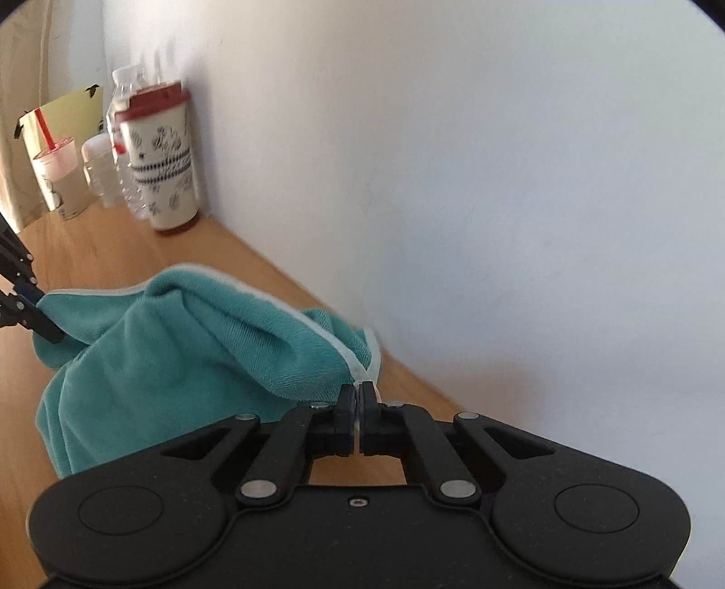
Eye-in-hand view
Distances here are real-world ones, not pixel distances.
line length the spot at pixel x=289, y=380 to the spot at pixel x=405, y=246: 118 mm
the spot at pixel x=203, y=202 distance from viewpoint: 412 mm
depth diff the spot at pixel x=513, y=400 - the spot at pixel x=289, y=380: 58 mm
the spot at pixel x=461, y=36/the spot at pixel x=464, y=347 farther from lens: The spot at pixel x=464, y=347
nearer to lens (the spot at pixel x=158, y=198 / the spot at pixel x=405, y=246): The spot at pixel x=405, y=246
